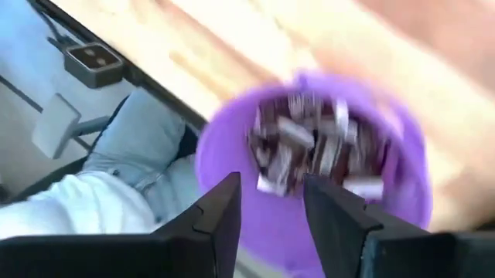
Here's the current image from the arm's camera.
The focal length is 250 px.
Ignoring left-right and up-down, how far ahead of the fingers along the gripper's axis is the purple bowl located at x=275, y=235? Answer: Around 7.2 centimetres to go.
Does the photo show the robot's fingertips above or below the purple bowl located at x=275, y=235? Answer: In the photo, the robot's fingertips are above the purple bowl located at x=275, y=235.
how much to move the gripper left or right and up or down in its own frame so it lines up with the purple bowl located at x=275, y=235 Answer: It's 0.8 centimetres right and 9.4 centimetres down.
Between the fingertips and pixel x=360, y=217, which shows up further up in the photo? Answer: The fingertips are further up in the photo.
